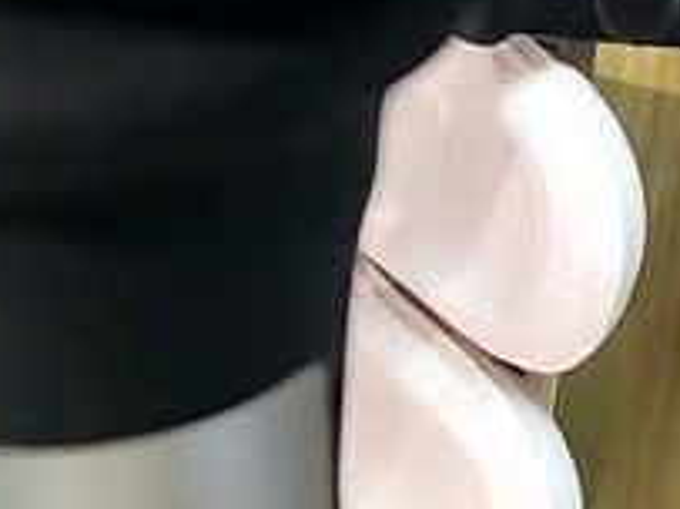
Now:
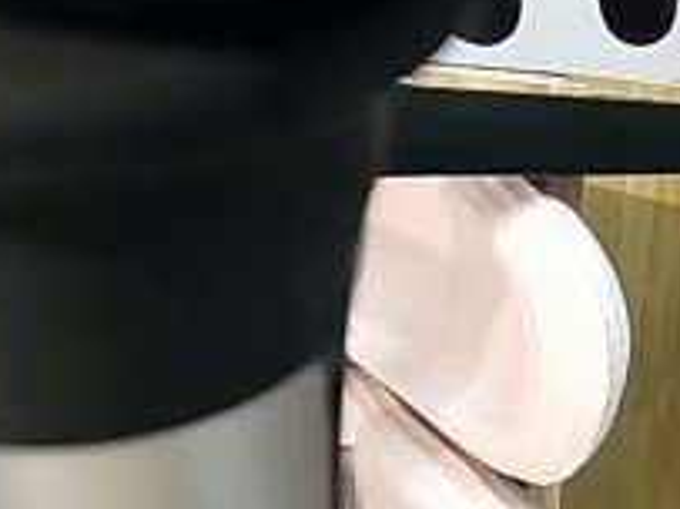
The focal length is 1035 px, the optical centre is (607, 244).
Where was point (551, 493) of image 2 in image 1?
[548, 383]
